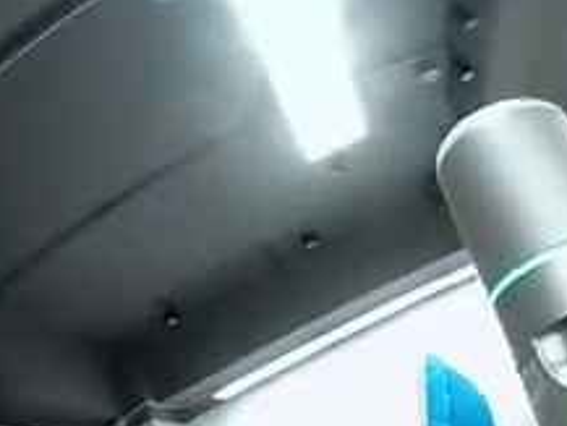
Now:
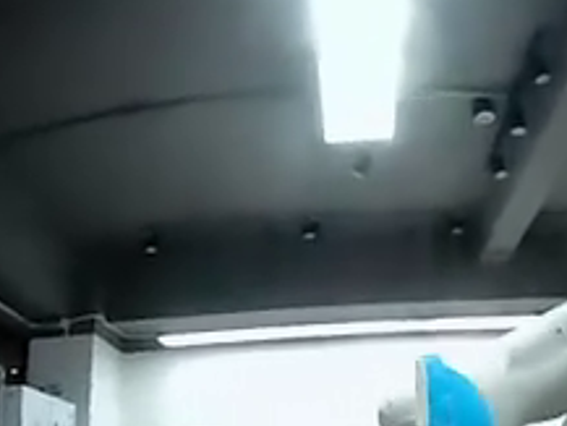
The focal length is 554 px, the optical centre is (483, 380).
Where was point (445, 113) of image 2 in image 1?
[393, 87]
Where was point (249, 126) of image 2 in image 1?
[219, 173]
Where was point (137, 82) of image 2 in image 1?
[98, 182]
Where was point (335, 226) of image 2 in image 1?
[331, 225]
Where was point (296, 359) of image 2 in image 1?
[346, 359]
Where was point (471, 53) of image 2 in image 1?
[398, 25]
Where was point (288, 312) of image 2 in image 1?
[322, 320]
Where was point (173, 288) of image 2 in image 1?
[207, 345]
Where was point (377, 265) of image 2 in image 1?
[384, 244]
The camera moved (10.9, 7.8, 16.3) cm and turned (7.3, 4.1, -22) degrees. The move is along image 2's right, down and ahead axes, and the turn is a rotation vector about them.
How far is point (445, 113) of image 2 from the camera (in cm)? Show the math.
In image 1: (393, 87)
Lens distortion: too large to triangulate
Depth by eye ≈ 326.3 cm
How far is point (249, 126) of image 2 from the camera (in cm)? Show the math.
In image 1: (219, 173)
Lens distortion: too large to triangulate
Depth by eye ≈ 309.1 cm
